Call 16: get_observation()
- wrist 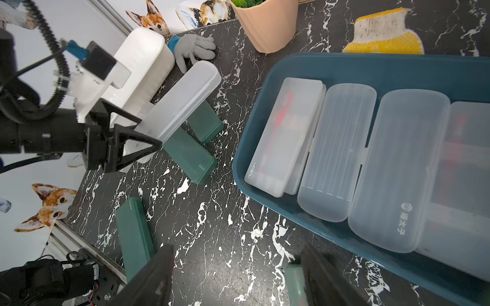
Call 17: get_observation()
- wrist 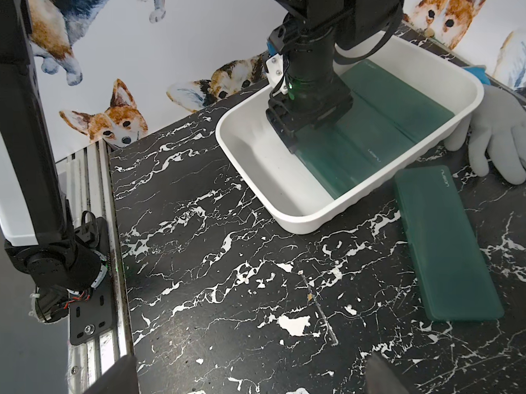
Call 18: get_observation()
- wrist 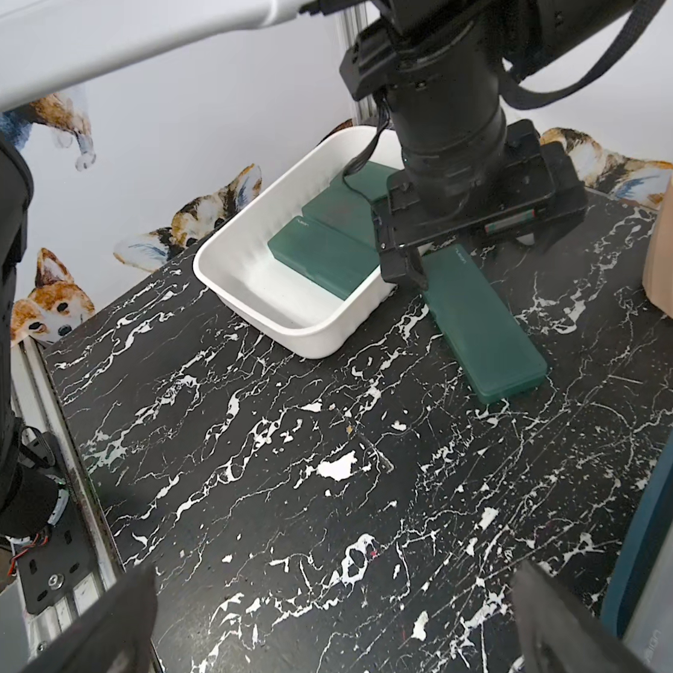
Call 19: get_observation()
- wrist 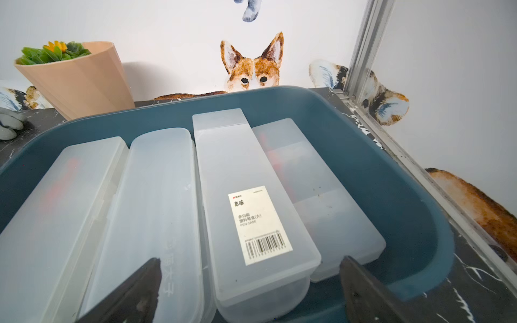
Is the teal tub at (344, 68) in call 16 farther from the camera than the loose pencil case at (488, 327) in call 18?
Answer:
no
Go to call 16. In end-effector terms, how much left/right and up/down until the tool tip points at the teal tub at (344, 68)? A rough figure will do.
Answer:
right by 18 centimetres / up by 8 centimetres
